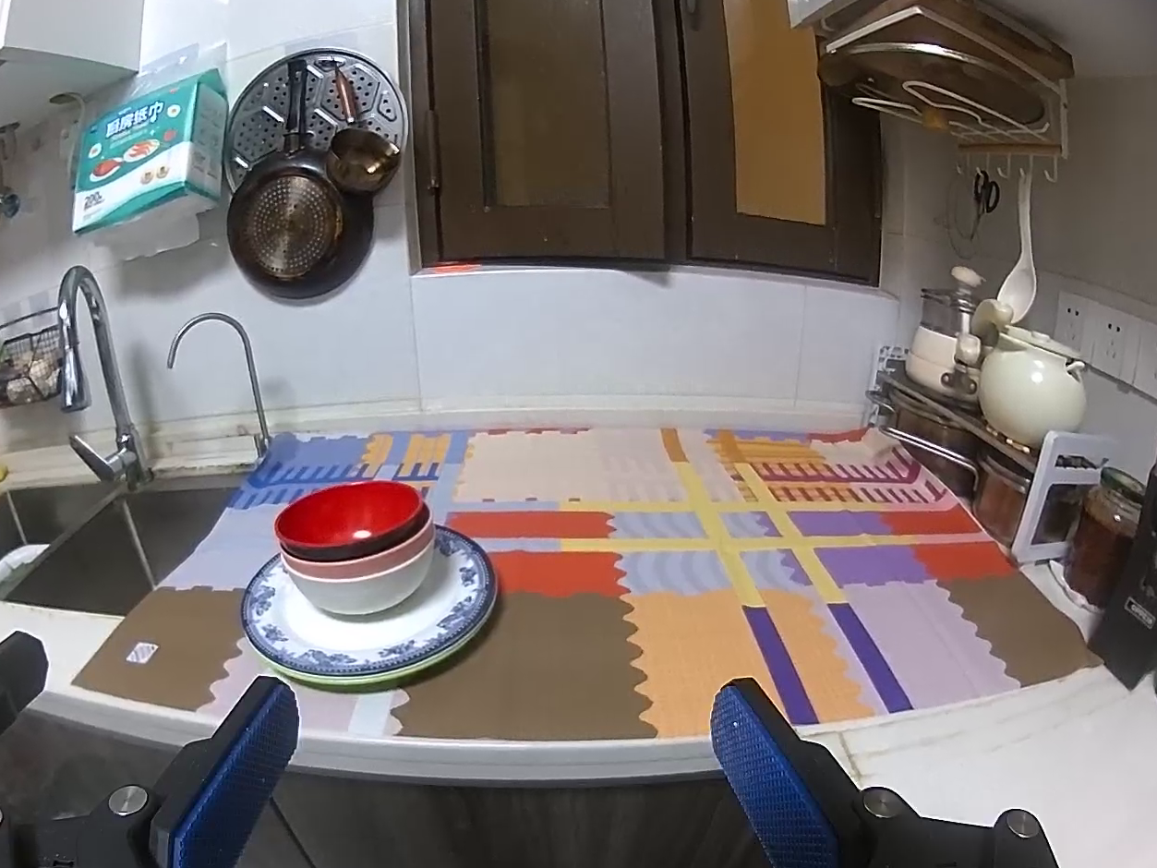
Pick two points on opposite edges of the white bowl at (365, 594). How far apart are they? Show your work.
Physical span ≈ 9.8 cm
Opposite edges: (299, 588), (425, 574)
Apparent span = √((425 − 299)² + (588 − 574)²) = 127 px
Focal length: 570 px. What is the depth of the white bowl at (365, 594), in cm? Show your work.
Distance = focal length × physical span / apparent span = 570 × 9.8 / 127 = 44.0 cm
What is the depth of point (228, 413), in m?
0.842
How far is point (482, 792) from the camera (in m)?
0.376
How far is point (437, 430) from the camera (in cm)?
83.5
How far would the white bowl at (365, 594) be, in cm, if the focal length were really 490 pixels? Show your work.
Distance = focal length × physical span / apparent span = 490 × 9.8 / 127 = 37.8 cm
